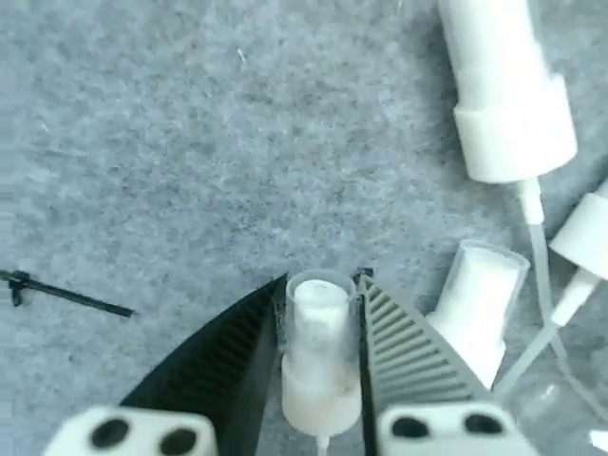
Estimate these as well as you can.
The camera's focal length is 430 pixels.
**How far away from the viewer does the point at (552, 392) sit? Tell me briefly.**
That's 13.6 cm.

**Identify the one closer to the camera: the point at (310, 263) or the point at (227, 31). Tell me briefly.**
The point at (227, 31), by the look of it.

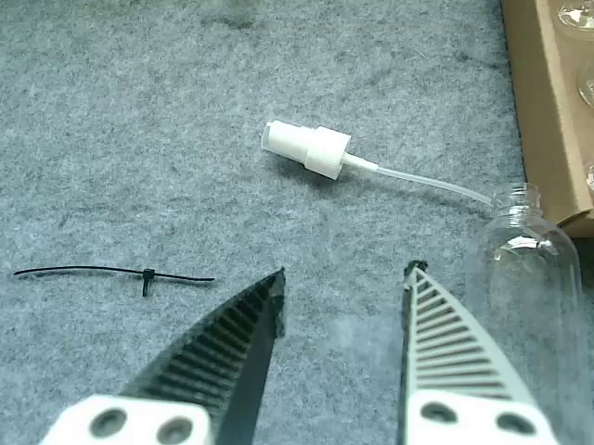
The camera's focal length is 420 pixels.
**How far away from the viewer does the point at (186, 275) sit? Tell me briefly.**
That's 21.2 cm.

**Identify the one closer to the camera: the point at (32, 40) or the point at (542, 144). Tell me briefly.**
The point at (542, 144), by the look of it.

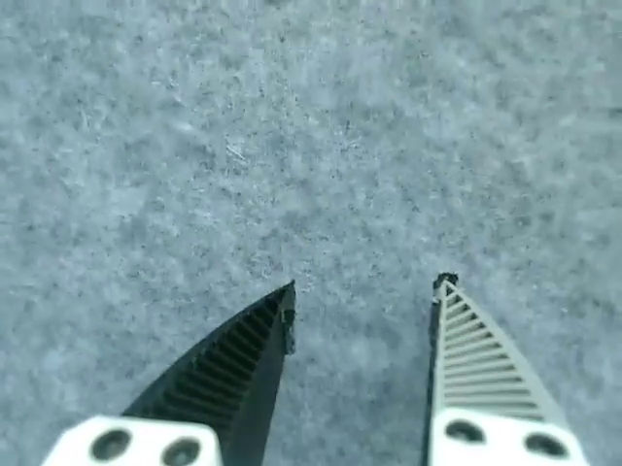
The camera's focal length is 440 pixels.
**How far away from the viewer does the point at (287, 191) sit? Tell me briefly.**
That's 13.5 cm.

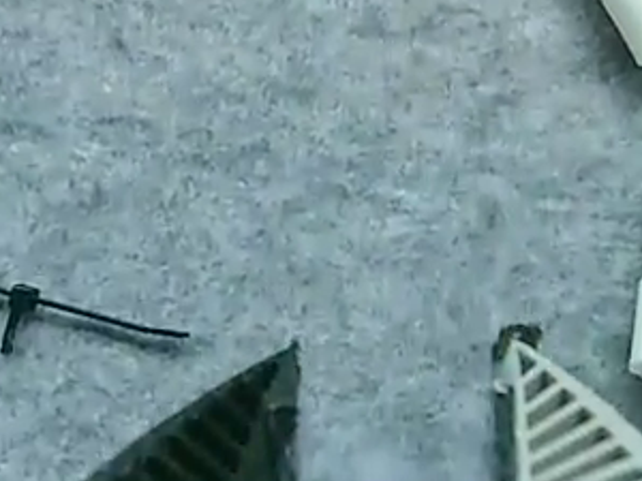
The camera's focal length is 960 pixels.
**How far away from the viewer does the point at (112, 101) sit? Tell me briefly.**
That's 20.6 cm.

